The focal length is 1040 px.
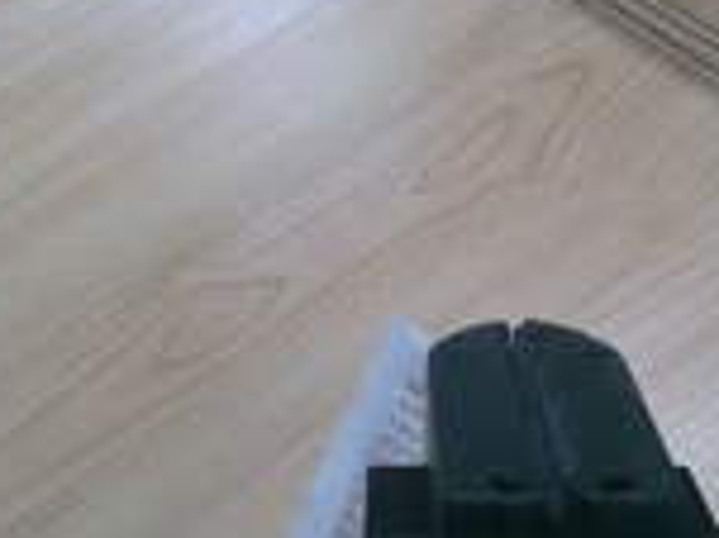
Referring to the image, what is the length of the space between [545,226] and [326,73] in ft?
0.229

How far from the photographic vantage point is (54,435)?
199 mm

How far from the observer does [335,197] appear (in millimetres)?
234

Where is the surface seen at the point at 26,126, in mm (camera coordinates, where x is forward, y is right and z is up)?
(251, -78, 33)

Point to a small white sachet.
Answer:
[388, 430]

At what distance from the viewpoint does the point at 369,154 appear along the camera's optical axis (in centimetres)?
24.2

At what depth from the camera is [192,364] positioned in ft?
0.682

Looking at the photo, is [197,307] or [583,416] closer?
[583,416]

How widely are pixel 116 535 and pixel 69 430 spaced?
25 millimetres

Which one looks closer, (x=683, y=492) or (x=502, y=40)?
(x=683, y=492)

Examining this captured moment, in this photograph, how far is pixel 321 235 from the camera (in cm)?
22.8

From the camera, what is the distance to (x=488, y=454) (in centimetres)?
8.6

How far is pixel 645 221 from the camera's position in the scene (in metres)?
0.228

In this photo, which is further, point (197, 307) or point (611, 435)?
point (197, 307)

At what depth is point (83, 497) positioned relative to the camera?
19.1 cm

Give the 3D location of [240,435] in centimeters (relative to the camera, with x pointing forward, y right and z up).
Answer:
(19.8, -2.3, -3.2)

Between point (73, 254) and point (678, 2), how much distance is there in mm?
166
